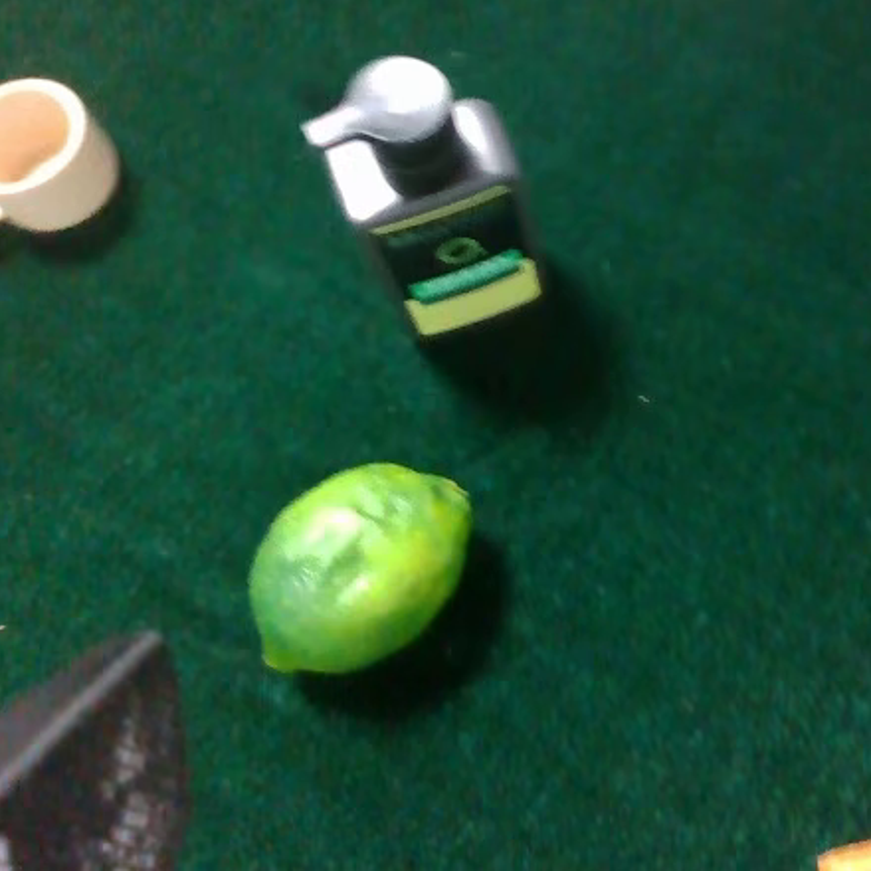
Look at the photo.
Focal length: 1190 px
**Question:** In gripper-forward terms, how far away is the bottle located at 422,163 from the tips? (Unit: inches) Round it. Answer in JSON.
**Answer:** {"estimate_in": 12}

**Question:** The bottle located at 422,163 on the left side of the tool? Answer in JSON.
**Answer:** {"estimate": true}

